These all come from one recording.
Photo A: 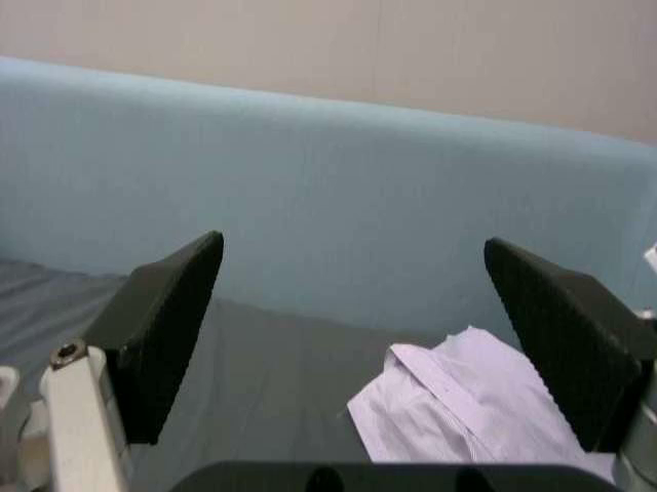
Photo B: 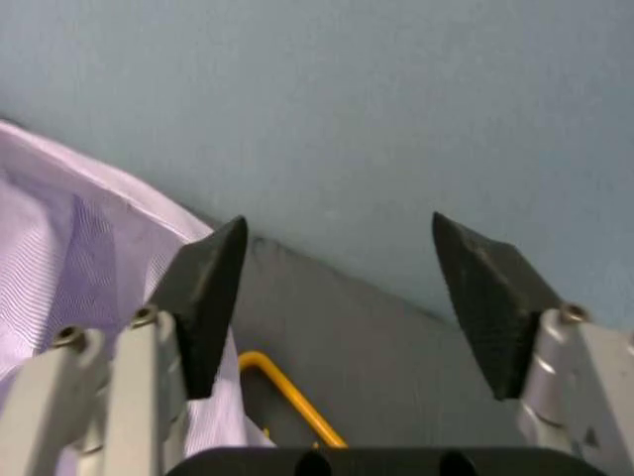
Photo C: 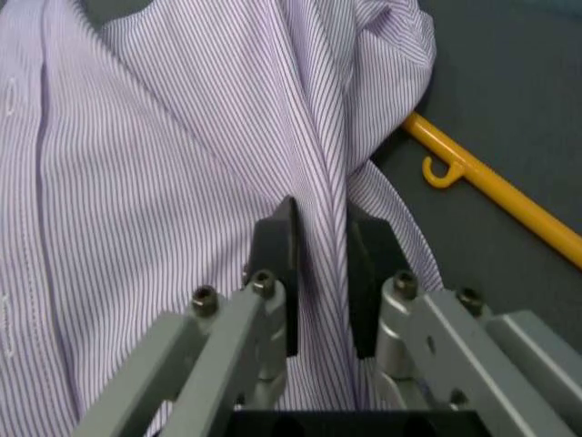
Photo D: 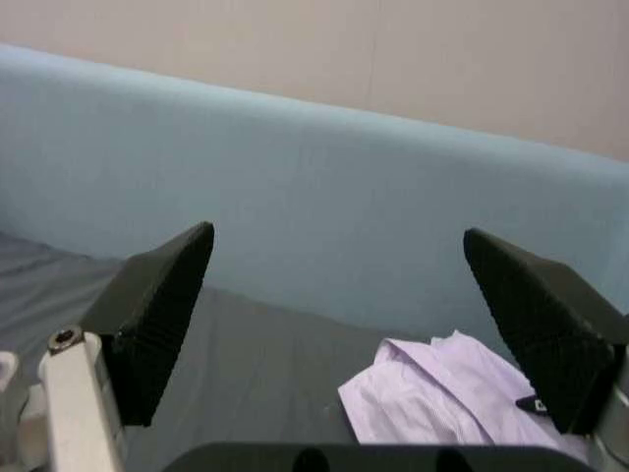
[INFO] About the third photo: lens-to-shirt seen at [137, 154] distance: 6.2 in
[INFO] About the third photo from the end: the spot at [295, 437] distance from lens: 12.2 in
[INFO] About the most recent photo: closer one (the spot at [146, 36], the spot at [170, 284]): the spot at [170, 284]
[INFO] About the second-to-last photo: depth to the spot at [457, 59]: 8.8 in
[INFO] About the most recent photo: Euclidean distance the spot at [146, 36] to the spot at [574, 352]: 30.3 in
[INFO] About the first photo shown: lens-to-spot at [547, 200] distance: 17.0 in
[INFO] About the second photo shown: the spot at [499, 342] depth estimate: 3.7 in
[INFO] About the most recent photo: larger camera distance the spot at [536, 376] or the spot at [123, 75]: the spot at [123, 75]
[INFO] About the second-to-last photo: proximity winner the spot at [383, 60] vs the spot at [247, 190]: the spot at [247, 190]
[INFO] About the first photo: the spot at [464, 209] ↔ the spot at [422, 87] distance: 9.3 in
